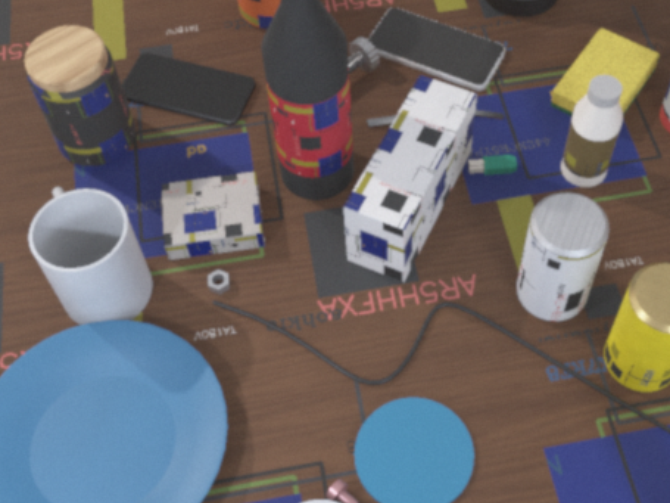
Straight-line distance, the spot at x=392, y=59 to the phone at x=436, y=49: 0.051 m.
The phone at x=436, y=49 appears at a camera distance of 1.093 m.
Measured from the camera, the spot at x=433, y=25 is 1.112 m away.
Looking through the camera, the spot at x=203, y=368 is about 0.888 m away.
